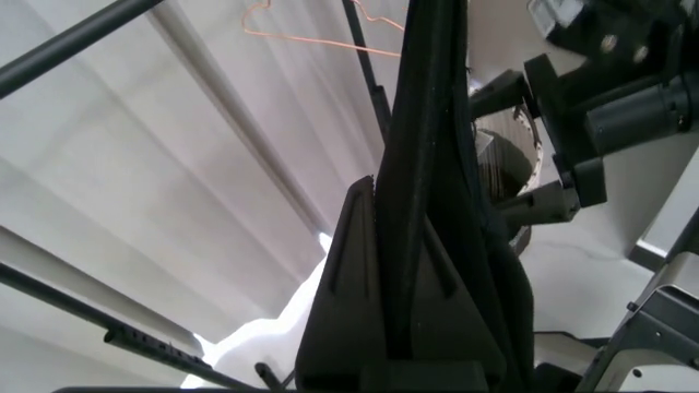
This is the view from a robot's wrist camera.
The range from the camera to pixel 674,161 is 131.9 centimeters.
Relative to the camera, pixel 174,307 sits at a depth of 109.5 centimeters.
From where the picture was taken, pixel 286,246 is about 127.3 centimeters away.
